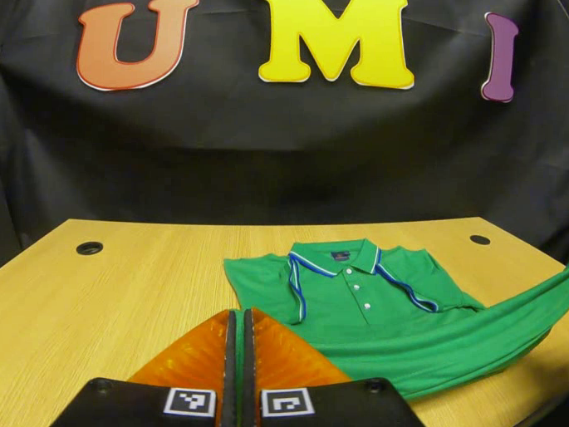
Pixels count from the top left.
How much further from the camera does the point at column 347, row 148 appear to be than the point at column 265, row 72 in cm? Just the number.
Answer:
8.0
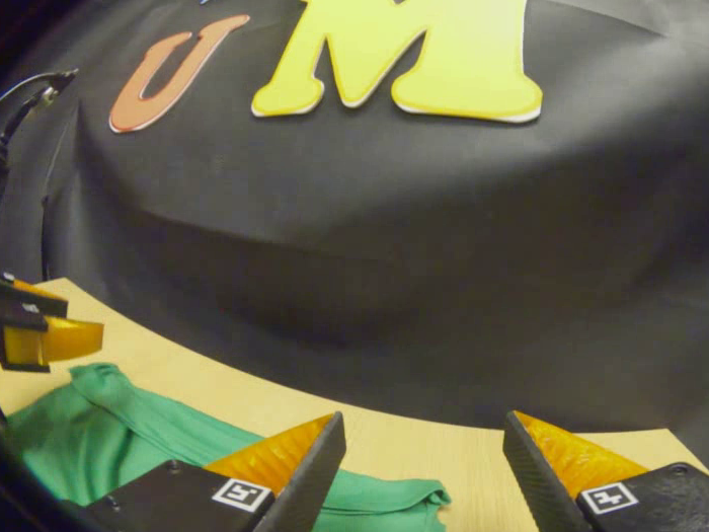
How much further from the camera does the point at column 229, row 71 appear to be than the point at column 500, row 298 in cm? Just the number.
Answer:
8.6
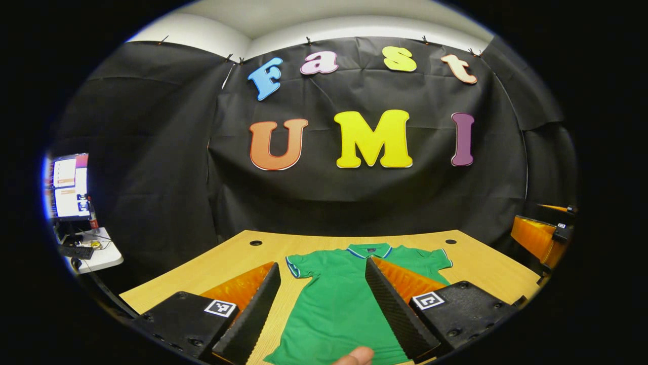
How much further from the camera does the point at column 283, row 177 appear to be than the point at column 284, row 288 in cm? Just the number.
Answer:
38.7
